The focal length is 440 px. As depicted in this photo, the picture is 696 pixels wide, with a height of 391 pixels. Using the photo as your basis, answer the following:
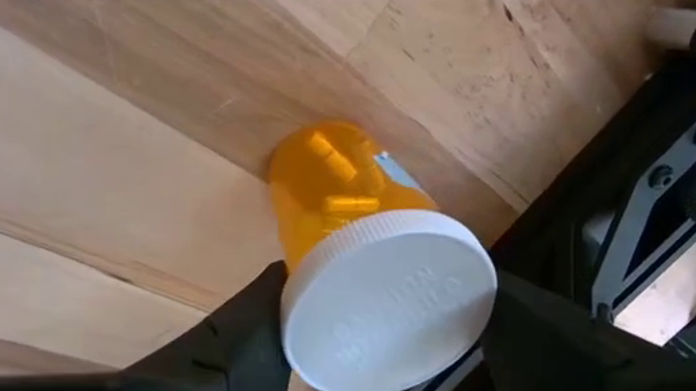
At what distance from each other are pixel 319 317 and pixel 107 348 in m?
0.106

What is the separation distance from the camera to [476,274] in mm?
85

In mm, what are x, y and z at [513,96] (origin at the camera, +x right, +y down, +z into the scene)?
(55, -33, 147)

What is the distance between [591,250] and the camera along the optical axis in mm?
156

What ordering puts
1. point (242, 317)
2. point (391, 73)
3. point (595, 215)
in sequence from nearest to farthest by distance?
point (242, 317) → point (391, 73) → point (595, 215)

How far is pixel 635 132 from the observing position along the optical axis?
0.159 metres

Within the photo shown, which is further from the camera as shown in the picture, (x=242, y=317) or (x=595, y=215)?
(x=595, y=215)

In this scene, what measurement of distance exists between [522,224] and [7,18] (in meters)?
0.173

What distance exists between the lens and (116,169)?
0.122 metres

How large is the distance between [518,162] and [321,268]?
110mm

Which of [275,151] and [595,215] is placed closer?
[275,151]

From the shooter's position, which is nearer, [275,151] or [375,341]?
[375,341]

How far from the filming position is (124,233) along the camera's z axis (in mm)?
131

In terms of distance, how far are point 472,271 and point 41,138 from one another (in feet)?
0.364

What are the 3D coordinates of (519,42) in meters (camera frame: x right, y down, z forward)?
(0.054, -0.048, 0.138)

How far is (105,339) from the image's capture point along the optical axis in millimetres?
146

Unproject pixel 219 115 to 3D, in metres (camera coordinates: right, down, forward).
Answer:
(-0.036, -0.022, 0.123)

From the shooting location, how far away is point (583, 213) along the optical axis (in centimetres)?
16.1

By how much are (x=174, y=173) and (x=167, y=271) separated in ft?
0.115

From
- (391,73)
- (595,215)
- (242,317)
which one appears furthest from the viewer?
(595,215)

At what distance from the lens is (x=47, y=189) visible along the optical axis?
0.119 meters

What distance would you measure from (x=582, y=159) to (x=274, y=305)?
0.459 feet

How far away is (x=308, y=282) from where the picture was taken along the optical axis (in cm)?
7.7
